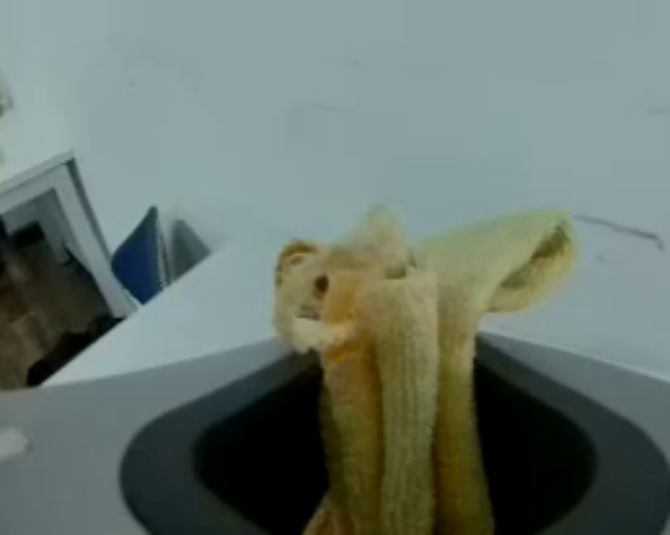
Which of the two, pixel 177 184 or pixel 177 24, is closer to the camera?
pixel 177 24

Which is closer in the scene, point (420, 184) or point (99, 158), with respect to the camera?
point (420, 184)

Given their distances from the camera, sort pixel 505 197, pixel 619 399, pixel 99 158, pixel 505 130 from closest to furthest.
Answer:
pixel 619 399
pixel 505 130
pixel 505 197
pixel 99 158

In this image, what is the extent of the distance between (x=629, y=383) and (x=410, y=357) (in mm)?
51

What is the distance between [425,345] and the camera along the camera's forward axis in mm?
93

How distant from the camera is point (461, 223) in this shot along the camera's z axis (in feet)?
1.09

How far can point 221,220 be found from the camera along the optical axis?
594mm

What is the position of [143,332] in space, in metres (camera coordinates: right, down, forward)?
(-0.111, 0.041, 0.230)

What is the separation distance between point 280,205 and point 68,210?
2.973ft

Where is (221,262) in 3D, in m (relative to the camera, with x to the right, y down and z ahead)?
(-0.076, -0.002, 0.268)

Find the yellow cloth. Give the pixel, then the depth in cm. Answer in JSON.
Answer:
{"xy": [402, 388], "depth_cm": 9.4}

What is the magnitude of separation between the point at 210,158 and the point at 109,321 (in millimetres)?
530

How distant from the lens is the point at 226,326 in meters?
0.23

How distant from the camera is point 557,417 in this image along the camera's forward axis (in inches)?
2.83

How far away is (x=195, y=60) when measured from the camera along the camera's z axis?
1.406ft

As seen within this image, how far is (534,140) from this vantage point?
24.7 centimetres

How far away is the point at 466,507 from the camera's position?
9.7 centimetres

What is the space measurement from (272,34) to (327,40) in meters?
0.07
